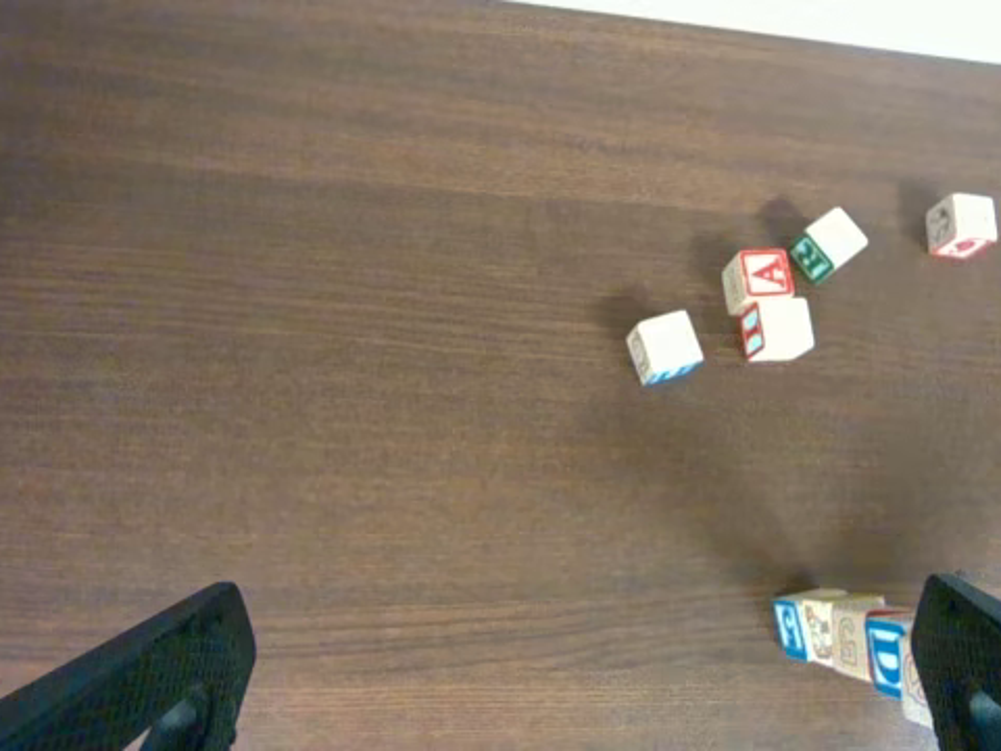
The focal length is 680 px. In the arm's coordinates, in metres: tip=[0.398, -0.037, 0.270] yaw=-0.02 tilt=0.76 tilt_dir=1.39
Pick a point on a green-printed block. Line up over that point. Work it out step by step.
Green-printed block: pixel (816, 263)
Going straight down, the gripper lands at: (505, 588)
Error right in the image: about 0.184 m
Error up in the image: about 0.195 m
Image right, in the arm's axes = (cos(yaw), sin(yaw)) = (cos(-0.02), sin(-0.02)) = (1.000, -0.020)
Image up, in the arm's axes = (-sin(yaw), cos(yaw)) = (0.020, 1.000)
Move = error right * image right + error up * image up = 0.184 * (1.000, -0.020) + 0.195 * (0.020, 1.000) = (0.188, 0.191) m
Target = tip + move = (0.398, -0.037) + (0.188, 0.191) = (0.586, 0.154) m
Length of the move = sqrt(0.188^2 + 0.191^2) = 0.268 m
Lined up already (within 0.02 m)? 0.268 >= 0.02, so no
